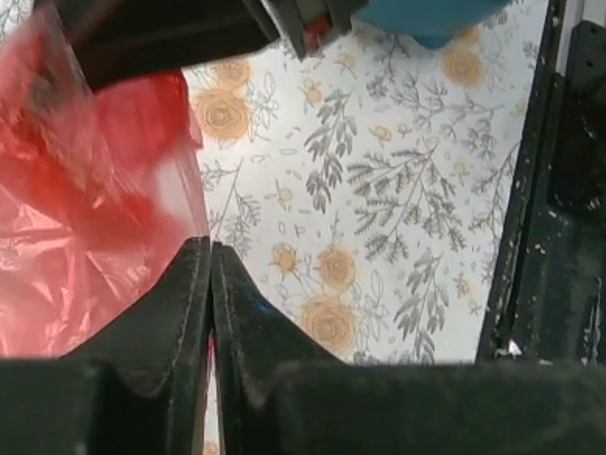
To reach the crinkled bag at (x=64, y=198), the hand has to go left.
